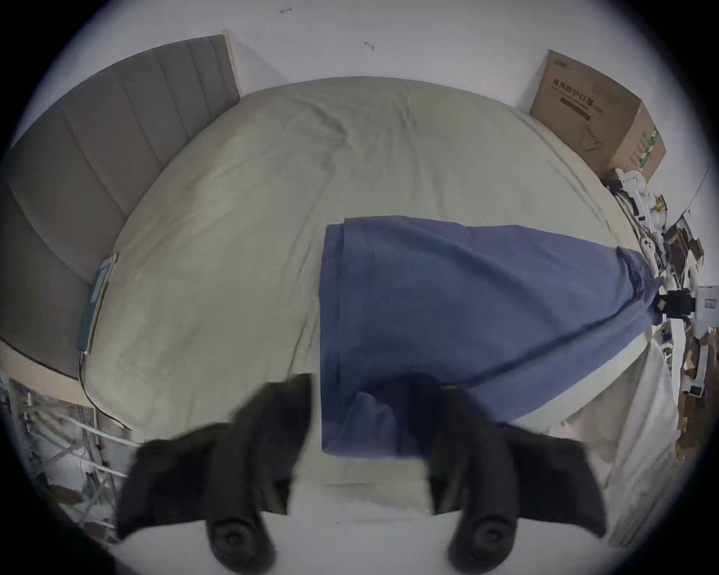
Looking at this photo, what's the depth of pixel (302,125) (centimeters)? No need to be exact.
About 31 cm.
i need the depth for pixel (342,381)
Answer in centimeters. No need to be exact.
About 14 cm.
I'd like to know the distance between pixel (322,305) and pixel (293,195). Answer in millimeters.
About 137 mm.
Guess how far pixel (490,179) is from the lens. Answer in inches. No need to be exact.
About 9 in.
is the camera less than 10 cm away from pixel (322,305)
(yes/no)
No.
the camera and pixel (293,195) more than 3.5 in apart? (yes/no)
Yes.
